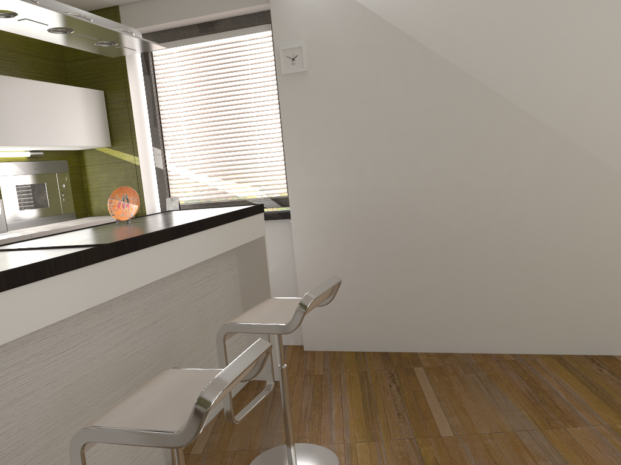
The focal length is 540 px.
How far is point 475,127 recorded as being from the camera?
11.0ft

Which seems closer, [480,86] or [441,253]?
[480,86]

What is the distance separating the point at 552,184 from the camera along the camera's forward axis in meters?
3.28

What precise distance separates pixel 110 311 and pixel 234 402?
123cm

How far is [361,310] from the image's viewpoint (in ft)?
12.3

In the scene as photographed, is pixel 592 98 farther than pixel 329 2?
No

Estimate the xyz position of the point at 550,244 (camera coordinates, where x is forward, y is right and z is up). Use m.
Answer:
(3.34, 1.49, -0.08)

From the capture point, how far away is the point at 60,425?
75.7 inches

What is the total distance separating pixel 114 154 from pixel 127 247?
8.30 feet

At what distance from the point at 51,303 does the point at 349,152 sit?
2359 mm

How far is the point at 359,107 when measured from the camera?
11.7ft

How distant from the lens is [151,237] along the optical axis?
215 cm

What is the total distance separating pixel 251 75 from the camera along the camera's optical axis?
13.8m

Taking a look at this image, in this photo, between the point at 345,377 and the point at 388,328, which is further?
the point at 388,328

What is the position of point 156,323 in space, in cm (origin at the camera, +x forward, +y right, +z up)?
(252, -72, -42)

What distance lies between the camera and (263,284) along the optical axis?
11.0ft

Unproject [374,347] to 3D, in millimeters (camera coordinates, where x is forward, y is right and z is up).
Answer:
(3772, 449, -806)

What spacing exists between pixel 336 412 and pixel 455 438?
26.2 inches

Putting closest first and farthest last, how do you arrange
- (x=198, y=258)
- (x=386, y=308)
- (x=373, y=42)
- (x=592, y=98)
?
(x=198, y=258), (x=592, y=98), (x=373, y=42), (x=386, y=308)

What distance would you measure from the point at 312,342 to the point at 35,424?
2.30m

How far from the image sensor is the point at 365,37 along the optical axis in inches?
137

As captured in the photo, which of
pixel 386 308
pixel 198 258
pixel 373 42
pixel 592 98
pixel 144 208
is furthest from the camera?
pixel 144 208

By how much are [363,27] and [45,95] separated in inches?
85.6
